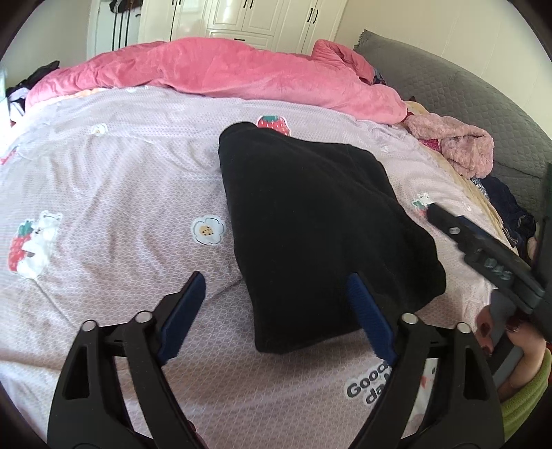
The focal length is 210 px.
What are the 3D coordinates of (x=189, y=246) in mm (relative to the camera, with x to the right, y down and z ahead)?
(-77, 24, 179)

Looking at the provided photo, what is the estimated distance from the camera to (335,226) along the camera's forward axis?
0.15 metres

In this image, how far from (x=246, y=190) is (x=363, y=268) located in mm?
107

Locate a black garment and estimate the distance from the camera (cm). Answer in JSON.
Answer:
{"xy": [311, 221], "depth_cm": 14.8}

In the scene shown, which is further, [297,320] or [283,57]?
[283,57]

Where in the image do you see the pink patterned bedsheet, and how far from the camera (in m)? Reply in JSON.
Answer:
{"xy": [114, 180], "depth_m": 0.194}

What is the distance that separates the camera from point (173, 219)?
19.2cm

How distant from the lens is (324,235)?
0.470ft

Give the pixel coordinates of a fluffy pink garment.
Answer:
[455,145]

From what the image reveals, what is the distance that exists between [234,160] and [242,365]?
7.06 inches

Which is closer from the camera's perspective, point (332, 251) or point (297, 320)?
point (297, 320)

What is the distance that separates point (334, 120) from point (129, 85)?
1.790ft

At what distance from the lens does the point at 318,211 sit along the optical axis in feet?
0.50

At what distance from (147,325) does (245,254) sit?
0.08m

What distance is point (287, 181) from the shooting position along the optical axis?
0.17 metres

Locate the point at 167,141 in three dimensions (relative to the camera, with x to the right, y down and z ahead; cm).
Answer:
(-15.6, -11.3, 26.1)

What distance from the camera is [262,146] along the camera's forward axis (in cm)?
20.8

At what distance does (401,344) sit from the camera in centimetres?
5.7

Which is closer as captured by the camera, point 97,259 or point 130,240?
point 97,259

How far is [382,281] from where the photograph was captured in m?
0.14

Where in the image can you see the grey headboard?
(466, 93)

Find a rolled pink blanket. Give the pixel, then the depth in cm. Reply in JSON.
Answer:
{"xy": [214, 76], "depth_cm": 38.1}
